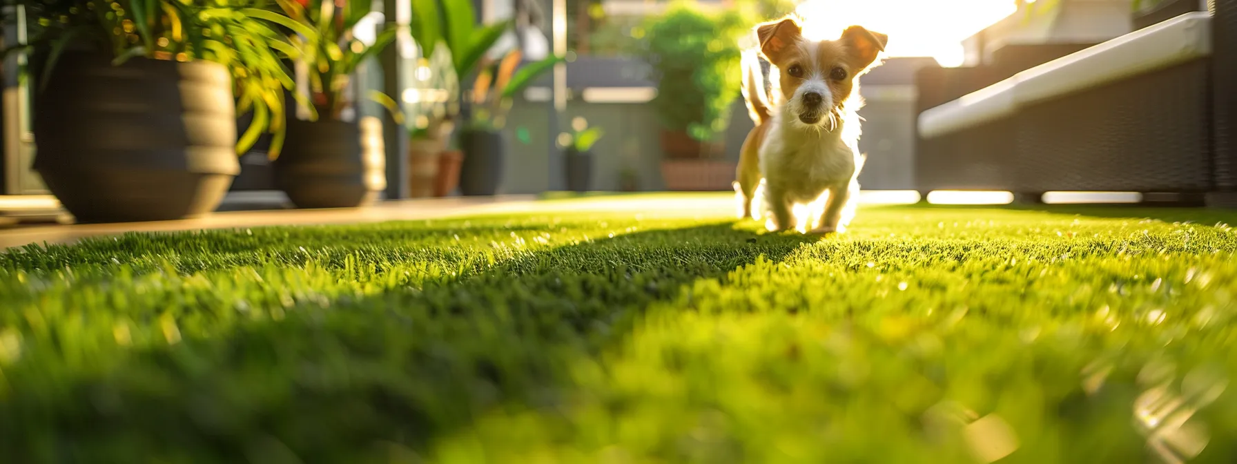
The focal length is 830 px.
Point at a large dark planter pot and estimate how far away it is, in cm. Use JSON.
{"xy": [135, 137], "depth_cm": 149.7}
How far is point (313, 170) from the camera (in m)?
2.14
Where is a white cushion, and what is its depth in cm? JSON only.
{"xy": [1077, 73], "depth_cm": 198.5}
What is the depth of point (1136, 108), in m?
1.86
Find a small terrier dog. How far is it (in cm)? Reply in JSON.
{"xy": [805, 126], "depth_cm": 136.7}
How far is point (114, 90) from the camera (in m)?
1.47
